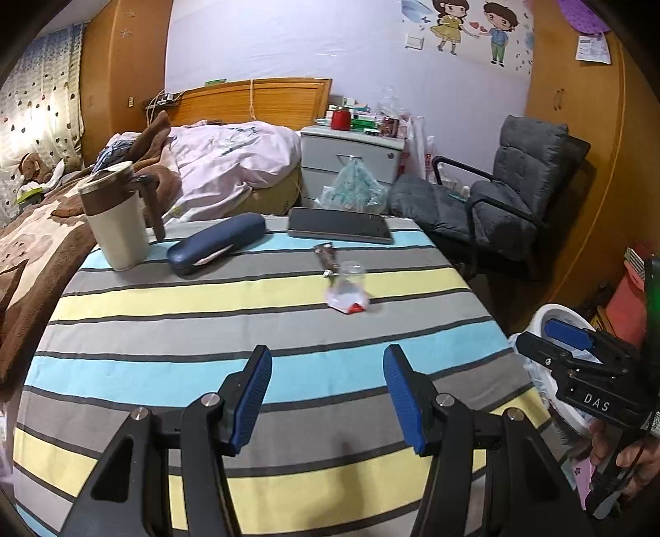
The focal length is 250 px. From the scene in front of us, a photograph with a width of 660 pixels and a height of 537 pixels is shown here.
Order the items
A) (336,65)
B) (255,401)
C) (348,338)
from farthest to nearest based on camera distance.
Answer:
1. (336,65)
2. (348,338)
3. (255,401)

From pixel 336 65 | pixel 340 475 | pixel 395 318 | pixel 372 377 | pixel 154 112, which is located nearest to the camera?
pixel 340 475

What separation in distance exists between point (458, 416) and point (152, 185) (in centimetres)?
33.3

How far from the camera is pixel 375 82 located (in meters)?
0.97

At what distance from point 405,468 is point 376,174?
35.43 inches

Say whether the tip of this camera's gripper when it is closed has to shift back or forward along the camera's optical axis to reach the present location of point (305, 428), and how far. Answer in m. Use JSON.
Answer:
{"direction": "forward", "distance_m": 0.032}

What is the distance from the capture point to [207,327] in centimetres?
22.0

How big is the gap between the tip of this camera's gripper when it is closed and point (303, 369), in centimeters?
8.1

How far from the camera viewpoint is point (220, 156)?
0.78 m

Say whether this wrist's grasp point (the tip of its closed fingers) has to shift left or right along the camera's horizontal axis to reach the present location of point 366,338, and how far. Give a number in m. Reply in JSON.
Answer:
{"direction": "right", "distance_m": 0.037}

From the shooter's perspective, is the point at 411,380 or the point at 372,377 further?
the point at 372,377

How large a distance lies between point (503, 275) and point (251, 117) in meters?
1.41

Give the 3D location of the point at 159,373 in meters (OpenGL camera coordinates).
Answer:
(-0.144, -0.077, -0.174)

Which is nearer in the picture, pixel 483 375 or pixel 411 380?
pixel 411 380

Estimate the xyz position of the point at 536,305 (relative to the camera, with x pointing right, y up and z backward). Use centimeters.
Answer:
(70.1, -6.9, -63.4)

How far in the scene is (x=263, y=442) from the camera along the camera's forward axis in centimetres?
15.0

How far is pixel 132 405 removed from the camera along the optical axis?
145 mm

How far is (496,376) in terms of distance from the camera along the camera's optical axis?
0.20m

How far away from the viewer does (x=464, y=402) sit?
0.18 meters

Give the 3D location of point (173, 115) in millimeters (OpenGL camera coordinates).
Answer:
(-1085, 1198, -1260)

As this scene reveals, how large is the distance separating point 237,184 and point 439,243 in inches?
23.98

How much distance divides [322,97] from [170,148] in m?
0.80

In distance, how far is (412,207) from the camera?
2.029ft

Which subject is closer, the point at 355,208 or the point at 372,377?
the point at 372,377

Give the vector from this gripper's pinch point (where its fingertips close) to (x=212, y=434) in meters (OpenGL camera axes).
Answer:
(-0.034, -0.010, 0.070)

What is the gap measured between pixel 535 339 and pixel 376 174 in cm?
84.2

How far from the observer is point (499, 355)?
220mm
